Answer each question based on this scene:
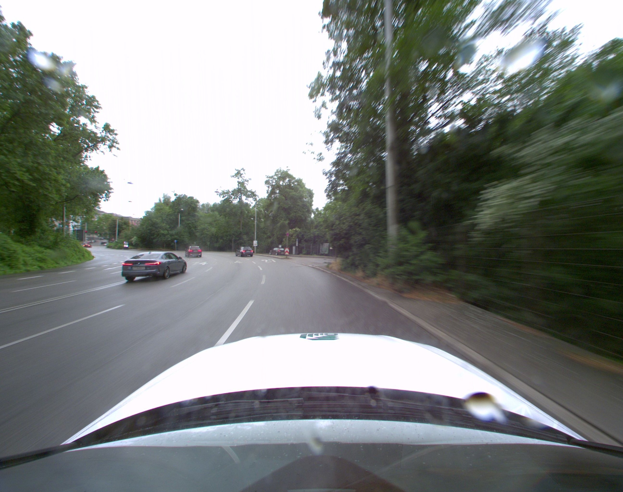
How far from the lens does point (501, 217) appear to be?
4514 mm

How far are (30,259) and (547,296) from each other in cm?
3238

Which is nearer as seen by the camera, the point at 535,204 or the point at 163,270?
the point at 535,204

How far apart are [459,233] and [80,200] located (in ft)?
135

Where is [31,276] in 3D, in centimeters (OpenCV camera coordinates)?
(-1786, 199, 1466)

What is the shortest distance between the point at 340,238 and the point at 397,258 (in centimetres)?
595

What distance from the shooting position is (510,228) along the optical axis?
4.60 m

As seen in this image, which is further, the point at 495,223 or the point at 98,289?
the point at 98,289

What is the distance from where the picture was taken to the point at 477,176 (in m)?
8.39

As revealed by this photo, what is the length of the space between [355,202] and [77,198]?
36909mm

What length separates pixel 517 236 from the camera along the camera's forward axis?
17.2ft

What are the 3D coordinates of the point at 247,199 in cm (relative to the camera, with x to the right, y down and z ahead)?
(-1844, -1206, 6276)

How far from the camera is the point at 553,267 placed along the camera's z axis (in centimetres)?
426

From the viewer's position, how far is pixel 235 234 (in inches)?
2412

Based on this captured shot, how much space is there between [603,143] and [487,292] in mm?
3383

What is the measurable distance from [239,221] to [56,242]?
48.6 metres

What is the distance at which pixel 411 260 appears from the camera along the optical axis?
6.79 m

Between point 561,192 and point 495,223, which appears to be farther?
point 495,223

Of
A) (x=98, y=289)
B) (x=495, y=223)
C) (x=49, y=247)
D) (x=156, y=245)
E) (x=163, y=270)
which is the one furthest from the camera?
(x=156, y=245)

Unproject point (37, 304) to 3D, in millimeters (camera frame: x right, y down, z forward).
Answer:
(-8443, 1791, 7065)

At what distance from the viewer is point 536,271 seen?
4.32 metres

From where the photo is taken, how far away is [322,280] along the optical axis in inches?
412

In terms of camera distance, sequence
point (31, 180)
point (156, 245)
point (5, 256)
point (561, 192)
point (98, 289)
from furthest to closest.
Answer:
point (156, 245), point (31, 180), point (5, 256), point (98, 289), point (561, 192)
